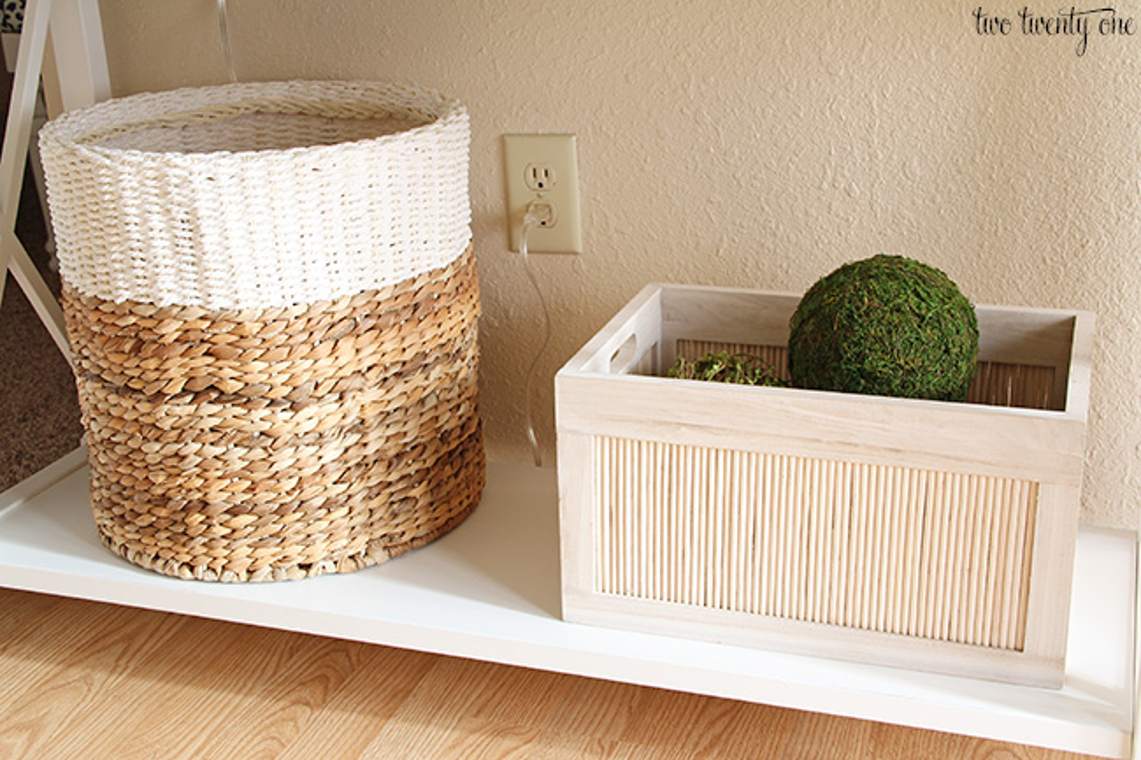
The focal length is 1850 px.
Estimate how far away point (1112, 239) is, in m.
1.594
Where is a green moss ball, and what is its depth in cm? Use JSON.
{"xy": [885, 332], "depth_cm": 144.2}
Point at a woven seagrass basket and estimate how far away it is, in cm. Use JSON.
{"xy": [272, 322], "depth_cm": 151.2}
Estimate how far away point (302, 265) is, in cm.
151.0
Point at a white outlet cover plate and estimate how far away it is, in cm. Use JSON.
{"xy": [552, 195], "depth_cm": 178.0}
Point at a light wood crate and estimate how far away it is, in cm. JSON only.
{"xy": [825, 495], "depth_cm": 141.7}
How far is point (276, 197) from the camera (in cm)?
148.6
